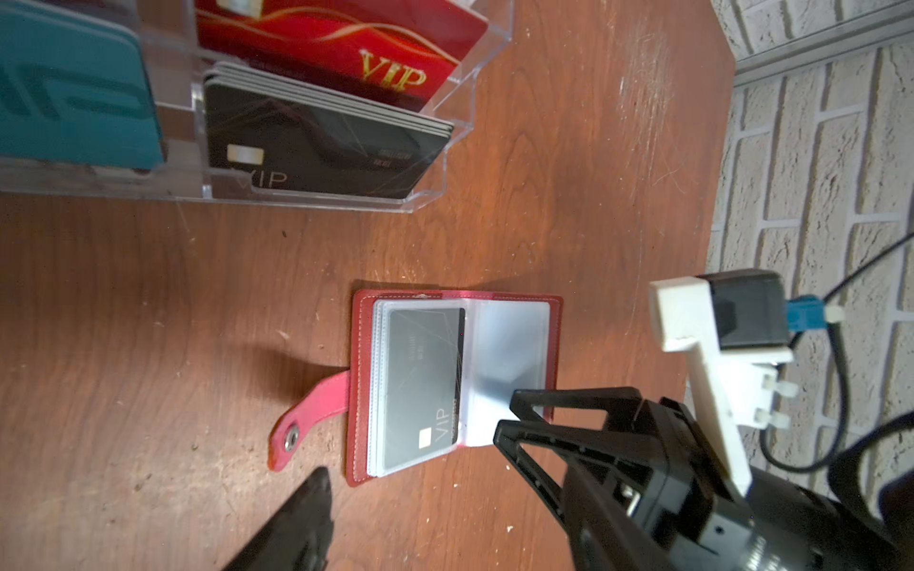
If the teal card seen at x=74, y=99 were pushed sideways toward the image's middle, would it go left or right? Right.
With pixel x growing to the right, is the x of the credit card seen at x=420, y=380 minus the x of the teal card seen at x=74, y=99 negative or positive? Positive.
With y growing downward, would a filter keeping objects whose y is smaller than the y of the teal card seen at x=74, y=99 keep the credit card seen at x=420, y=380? No.
